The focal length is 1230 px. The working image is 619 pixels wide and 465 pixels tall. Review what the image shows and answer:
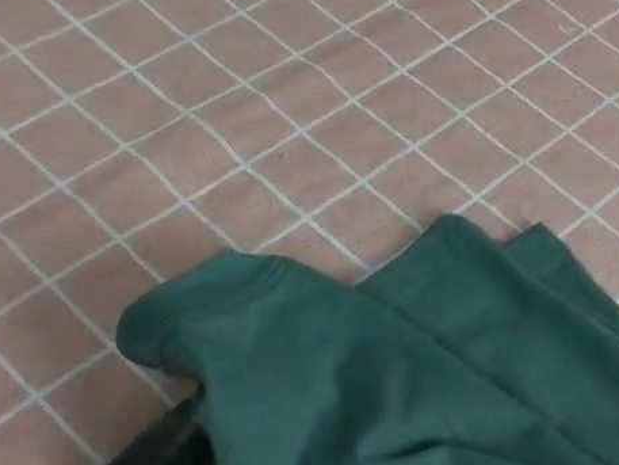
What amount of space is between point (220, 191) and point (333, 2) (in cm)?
16.8

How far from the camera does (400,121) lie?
690mm

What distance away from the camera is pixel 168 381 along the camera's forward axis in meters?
0.574

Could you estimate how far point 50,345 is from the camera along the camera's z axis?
58.5 centimetres

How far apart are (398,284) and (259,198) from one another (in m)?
0.091

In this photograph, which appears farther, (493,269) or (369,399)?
(493,269)

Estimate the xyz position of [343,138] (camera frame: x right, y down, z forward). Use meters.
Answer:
(0.018, -0.052, 0.678)

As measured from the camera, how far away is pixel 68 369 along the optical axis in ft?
1.892

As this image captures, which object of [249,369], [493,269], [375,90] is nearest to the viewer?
[249,369]

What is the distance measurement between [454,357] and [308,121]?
187 millimetres

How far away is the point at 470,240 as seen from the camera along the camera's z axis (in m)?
0.624

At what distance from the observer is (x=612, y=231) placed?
0.645 meters

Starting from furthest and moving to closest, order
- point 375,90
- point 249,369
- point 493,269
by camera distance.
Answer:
point 375,90, point 493,269, point 249,369

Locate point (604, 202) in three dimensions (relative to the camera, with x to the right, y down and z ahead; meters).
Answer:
(0.161, -0.016, 0.658)

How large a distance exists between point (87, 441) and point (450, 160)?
0.245 metres

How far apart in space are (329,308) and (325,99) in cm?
17.1

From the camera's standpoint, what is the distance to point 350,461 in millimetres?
514

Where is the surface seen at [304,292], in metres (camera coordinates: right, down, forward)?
(-0.002, 0.027, 0.566)

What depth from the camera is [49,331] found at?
1.934 feet

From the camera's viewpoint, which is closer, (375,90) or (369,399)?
(369,399)

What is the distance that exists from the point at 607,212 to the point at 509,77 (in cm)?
11.2

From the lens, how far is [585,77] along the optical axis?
721 mm

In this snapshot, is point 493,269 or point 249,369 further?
point 493,269
